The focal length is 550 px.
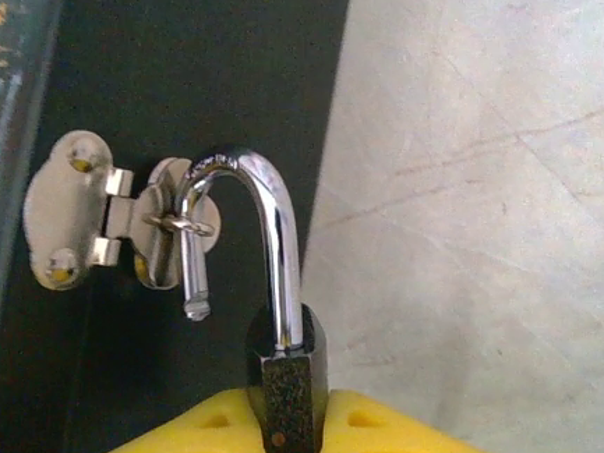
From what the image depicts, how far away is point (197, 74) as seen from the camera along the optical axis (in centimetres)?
9.8

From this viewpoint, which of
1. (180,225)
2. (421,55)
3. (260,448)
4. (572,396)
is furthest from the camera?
(421,55)

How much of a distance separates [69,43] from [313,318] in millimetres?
54

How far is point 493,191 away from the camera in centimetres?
12.5

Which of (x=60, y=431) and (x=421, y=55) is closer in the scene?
(x=60, y=431)

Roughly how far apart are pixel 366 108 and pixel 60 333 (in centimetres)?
9.4

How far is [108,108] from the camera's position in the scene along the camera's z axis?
0.267 ft

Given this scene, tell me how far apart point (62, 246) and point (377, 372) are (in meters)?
0.08

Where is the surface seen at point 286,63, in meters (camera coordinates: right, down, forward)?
(-0.004, -0.038, 0.126)

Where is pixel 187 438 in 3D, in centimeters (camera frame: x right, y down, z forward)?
(-1.5, 2.9, 7.4)

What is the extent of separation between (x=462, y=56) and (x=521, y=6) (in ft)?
0.05

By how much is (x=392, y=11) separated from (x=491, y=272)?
7.1 centimetres

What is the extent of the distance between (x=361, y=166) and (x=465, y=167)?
0.03 m

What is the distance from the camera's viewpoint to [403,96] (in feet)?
0.45

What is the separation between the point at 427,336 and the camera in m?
0.13

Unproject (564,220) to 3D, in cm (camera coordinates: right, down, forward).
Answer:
(5.6, -0.1, 11.8)

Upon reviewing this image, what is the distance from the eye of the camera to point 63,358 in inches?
3.22

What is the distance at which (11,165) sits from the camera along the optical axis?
7.2 cm

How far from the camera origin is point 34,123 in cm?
7.1

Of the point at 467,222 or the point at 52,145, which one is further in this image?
the point at 467,222

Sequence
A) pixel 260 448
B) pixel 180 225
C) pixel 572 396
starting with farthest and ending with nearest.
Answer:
pixel 572 396 > pixel 180 225 > pixel 260 448

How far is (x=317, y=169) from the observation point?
0.14 metres

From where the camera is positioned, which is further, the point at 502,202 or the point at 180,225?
the point at 502,202
